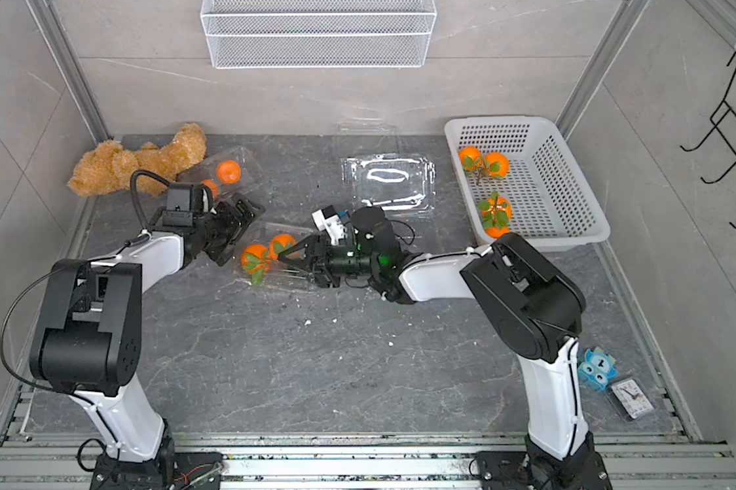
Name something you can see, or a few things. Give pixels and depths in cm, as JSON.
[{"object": "small white square clock", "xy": [630, 396], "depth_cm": 81.3}, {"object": "white plastic basket", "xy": [543, 181], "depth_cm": 111.9}]
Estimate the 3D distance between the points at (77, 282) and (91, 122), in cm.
78.3
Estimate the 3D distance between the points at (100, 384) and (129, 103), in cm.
83.9
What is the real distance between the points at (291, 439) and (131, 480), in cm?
25.8
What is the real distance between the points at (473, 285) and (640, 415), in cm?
51.4
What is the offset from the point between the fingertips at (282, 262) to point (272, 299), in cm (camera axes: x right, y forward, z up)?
-2.3, 4.2, -8.2
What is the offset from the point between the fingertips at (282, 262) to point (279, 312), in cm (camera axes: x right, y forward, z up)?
-0.7, 2.5, -10.2
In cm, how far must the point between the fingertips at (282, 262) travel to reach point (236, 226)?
11.7
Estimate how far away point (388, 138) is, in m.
1.24
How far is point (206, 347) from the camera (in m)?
0.89
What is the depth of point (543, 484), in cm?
66.9
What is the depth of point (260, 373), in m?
0.86
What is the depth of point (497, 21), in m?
1.02
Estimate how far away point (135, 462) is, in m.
0.64
